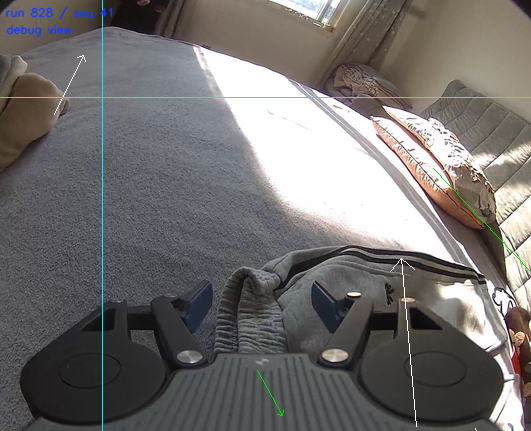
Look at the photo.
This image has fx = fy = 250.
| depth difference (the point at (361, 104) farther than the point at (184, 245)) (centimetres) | 126.5 |
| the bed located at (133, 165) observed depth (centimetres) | 27.3 |
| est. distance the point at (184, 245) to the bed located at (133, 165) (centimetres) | 13.4 |
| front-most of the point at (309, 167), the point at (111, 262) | point at (111, 262) |
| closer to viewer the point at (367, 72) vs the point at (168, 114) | point at (168, 114) |
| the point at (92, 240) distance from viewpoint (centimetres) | 18.7 |
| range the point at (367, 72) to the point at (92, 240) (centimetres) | 218.3 |
